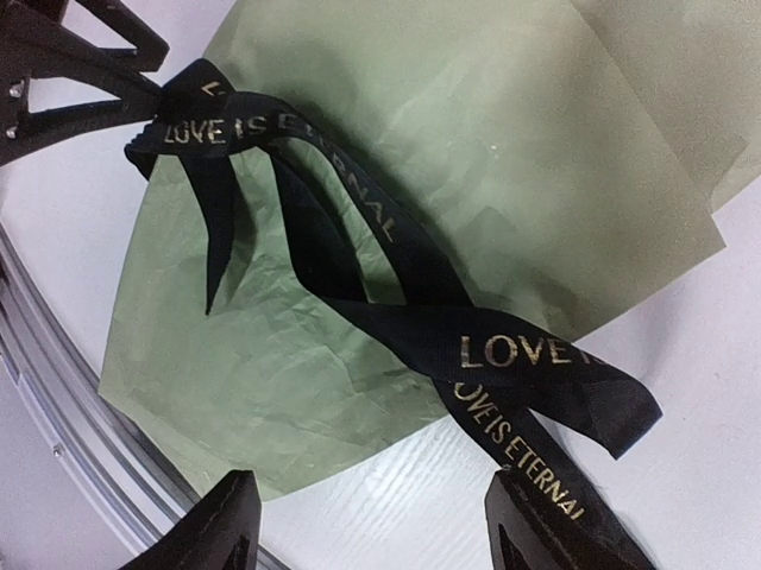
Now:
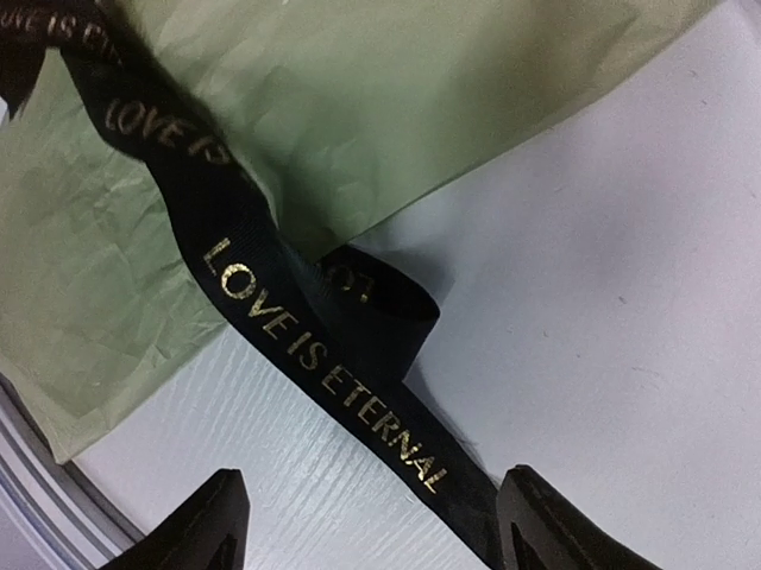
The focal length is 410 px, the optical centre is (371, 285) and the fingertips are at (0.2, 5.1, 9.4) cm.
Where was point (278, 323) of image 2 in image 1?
[485, 413]
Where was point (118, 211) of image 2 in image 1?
[324, 316]
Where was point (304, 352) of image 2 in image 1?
[496, 430]
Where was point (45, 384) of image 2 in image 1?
[239, 461]
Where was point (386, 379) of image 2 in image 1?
[550, 447]
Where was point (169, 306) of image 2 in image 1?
[396, 405]
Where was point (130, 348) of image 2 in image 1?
[351, 437]
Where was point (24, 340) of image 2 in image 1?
[210, 421]
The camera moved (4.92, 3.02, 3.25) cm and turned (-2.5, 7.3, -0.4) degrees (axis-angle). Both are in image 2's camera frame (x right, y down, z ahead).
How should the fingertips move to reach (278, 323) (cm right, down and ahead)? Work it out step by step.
Same point in image 1: (485, 413)
Lens distortion: too large to triangulate
Estimated depth ≈ 10.6 cm
Right of the camera = (x - centre x) * depth / focal length = (278 - 371) * 10.6 / 410 = -2.4 cm
Down from the camera = (y - centre y) * depth / focal length = (323 - 285) * 10.6 / 410 = 1.0 cm
Offset = (right, down, depth) - fingertips = (-2.4, 1.0, 10.6) - (0.2, 5.1, 9.4) = (-2.6, -4.1, 1.2) cm
Would closing now pinch that exact spot? no
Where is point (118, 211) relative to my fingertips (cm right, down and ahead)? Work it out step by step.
Same point in image 1: (324, 316)
Lens distortion: too large to triangulate
Estimated depth ≈ 12.1 cm
Right of the camera ≈ -8.7 cm
Down from the camera ≈ -2.5 cm
Offset = (right, down, depth) - fingertips = (-8.7, -2.5, 12.1) - (0.2, 5.1, 9.4) = (-8.9, -7.6, 2.7) cm
Would closing now pinch that exact spot? no
